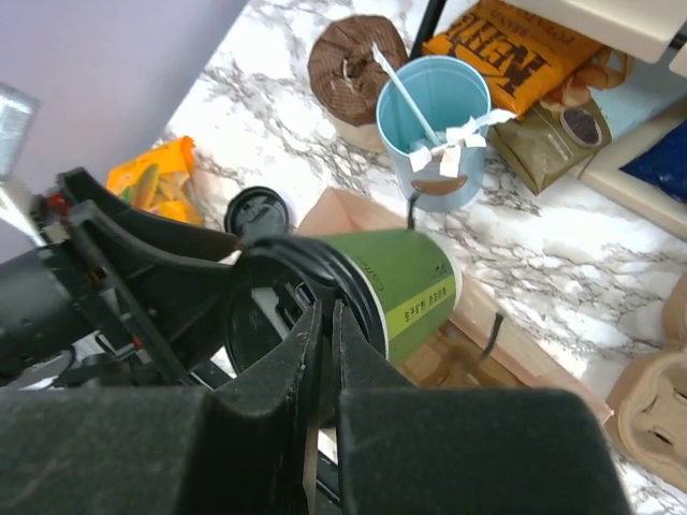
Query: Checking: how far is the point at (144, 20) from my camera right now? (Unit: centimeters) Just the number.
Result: 58.7
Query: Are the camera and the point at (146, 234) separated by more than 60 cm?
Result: No
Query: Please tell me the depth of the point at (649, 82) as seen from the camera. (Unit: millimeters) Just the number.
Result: 421
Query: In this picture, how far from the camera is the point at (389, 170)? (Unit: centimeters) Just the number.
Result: 55.3
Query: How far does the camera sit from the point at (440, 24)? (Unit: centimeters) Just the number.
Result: 54.1
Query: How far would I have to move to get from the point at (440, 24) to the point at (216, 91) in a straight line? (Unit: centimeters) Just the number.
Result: 34.6
